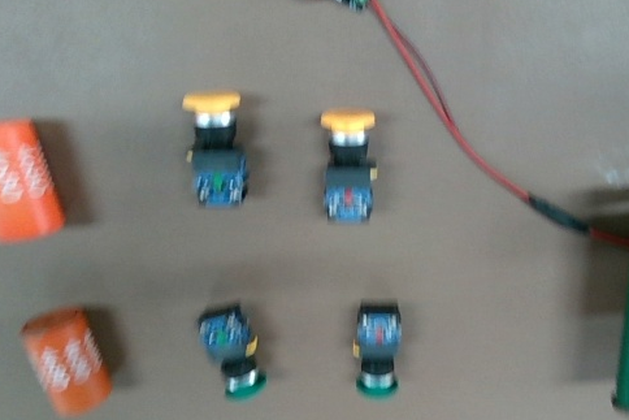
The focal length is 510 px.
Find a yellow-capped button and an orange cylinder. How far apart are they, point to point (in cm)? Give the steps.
Yellow-capped button: pixel (339, 120), depth ~ 35.4 cm
Orange cylinder: pixel (1, 157), depth ~ 34.4 cm
Offset in the image plane ~ 23.4 cm
Depth offset = 35.4 - 34.4 = 1.0 cm
Straight-line distance = sqrt(offset in the image plane**2 + depth offset**2) = sqrt(23.4**2 + 1.0**2) = 23.4 cm
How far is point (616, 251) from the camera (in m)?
0.42
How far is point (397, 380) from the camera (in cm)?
44.7
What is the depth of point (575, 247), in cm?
42.2
